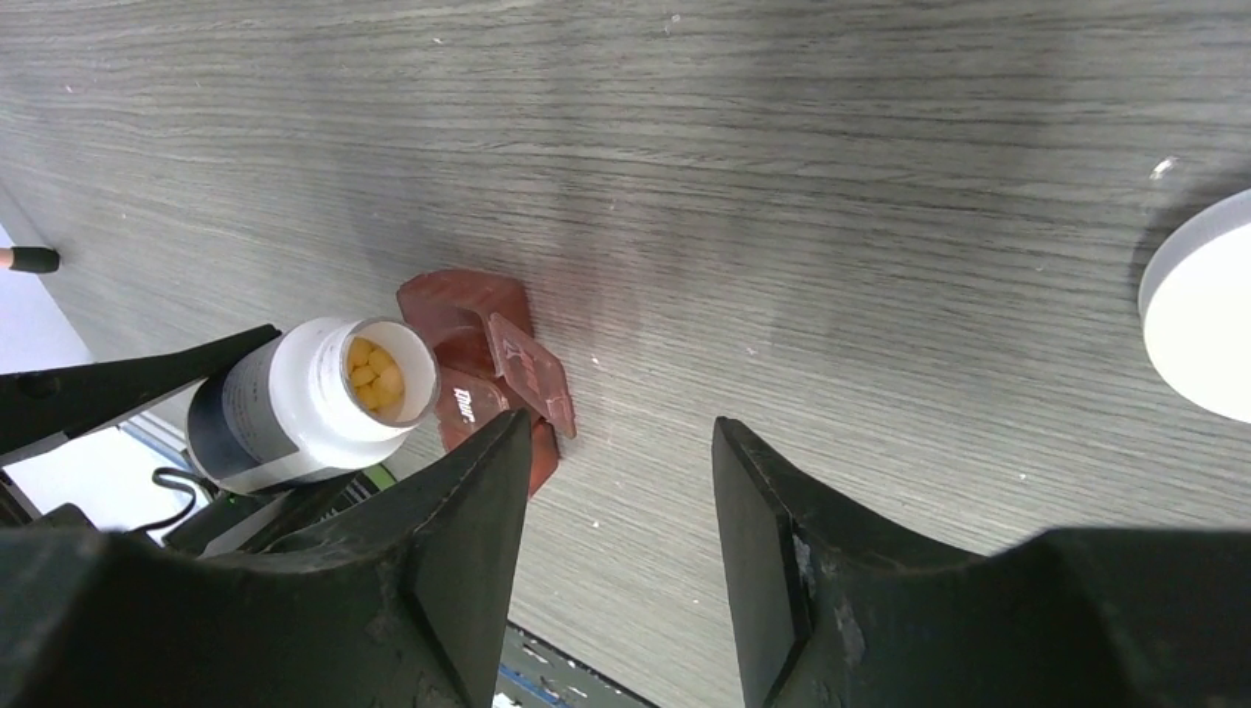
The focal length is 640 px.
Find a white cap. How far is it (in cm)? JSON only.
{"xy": [1201, 325], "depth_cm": 10.3}
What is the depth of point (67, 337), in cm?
61.4
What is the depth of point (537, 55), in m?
0.158
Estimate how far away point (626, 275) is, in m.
0.181
